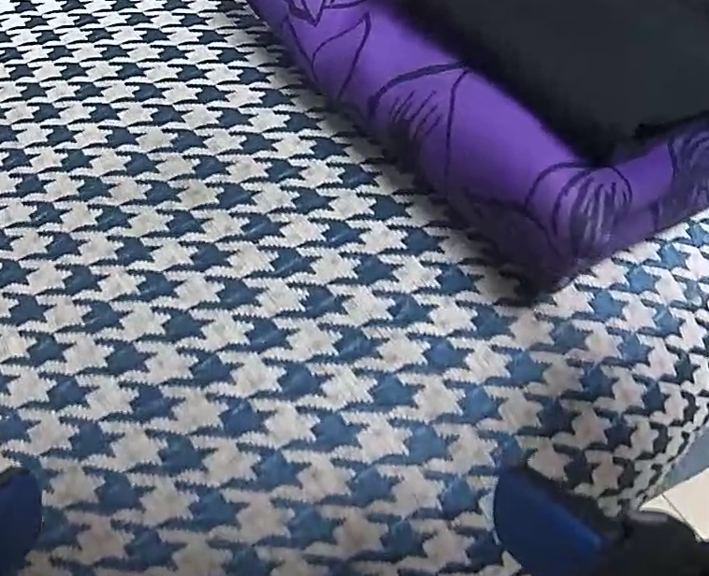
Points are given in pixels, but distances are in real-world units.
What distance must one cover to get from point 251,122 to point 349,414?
158 millimetres

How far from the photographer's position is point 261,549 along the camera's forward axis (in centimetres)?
21.6

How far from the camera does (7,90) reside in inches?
13.47

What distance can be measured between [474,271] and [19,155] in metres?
0.225

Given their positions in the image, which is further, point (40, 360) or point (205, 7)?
point (205, 7)

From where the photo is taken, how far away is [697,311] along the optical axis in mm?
275

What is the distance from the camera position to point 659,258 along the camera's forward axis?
0.280m

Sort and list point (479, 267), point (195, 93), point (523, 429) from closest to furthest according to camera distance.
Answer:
point (523, 429)
point (479, 267)
point (195, 93)

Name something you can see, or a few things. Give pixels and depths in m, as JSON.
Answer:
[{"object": "broad cushion", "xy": [28, 227], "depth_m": 0.289}]

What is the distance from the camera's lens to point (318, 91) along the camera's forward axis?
1.123 feet

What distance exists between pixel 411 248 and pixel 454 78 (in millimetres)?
72

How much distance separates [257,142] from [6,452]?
178 mm

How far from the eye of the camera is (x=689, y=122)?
25.2cm

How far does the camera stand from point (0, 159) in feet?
1.024

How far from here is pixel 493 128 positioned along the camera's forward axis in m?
0.258

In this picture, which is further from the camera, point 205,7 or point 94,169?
point 205,7

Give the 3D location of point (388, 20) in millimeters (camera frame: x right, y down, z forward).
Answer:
(17, -120, 297)

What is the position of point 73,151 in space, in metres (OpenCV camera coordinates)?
(-0.135, -0.068, 0.315)
